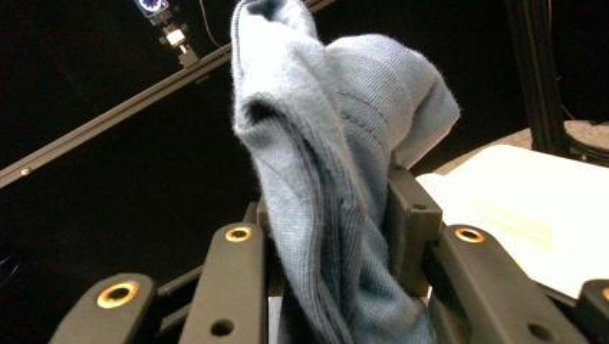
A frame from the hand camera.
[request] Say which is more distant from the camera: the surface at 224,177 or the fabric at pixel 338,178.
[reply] The surface at 224,177 is farther.
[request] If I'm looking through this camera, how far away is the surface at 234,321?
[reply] The camera is 1.9 inches from the surface at 234,321.
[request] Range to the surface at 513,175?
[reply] 16.3 inches from the camera.
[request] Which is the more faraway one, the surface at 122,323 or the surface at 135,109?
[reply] The surface at 135,109 is deeper.
